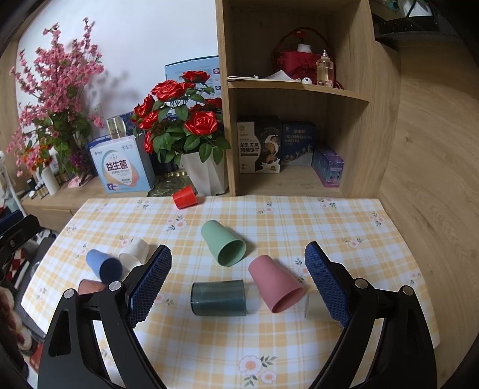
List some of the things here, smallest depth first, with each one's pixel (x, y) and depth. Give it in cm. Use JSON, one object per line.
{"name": "beige cup", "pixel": [316, 309], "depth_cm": 24.5}
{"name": "dark green cup", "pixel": [227, 298], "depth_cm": 26.6}
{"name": "pink cup", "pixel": [278, 288], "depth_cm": 27.0}
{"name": "blue cup", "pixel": [108, 268], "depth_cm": 33.2}
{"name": "white cup", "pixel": [135, 254], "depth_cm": 35.0}
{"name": "glass perfume bottle", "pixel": [324, 66], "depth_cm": 40.4}
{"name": "light green cup", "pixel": [228, 249], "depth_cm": 41.7}
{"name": "red rose bouquet", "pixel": [176, 119], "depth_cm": 46.0}
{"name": "red cup", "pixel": [186, 197], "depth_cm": 54.5}
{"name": "white flower pot", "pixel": [209, 178], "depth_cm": 58.7}
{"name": "light blue box", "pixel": [174, 71], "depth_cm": 60.3}
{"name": "light blue box", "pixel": [122, 164], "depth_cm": 64.5}

